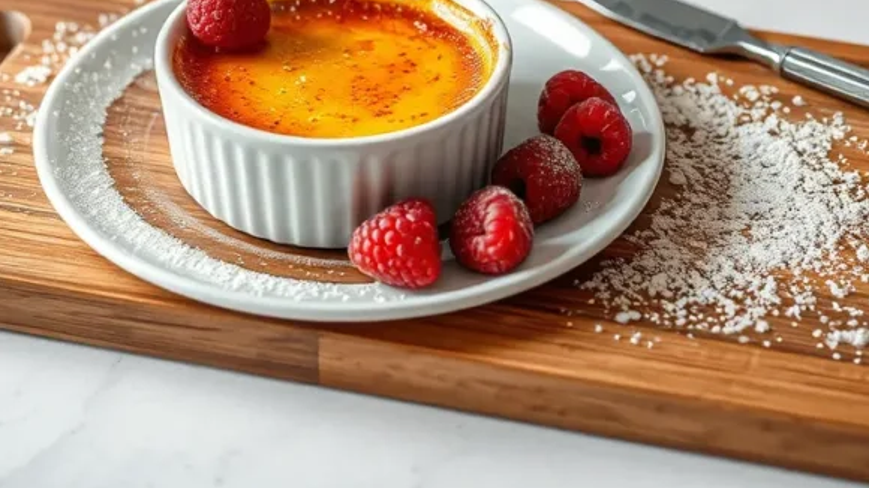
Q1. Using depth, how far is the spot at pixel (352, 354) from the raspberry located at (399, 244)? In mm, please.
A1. 31 millimeters

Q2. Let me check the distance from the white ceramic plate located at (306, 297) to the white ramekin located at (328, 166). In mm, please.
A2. 37 millimeters

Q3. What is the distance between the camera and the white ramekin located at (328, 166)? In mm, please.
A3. 651 millimeters

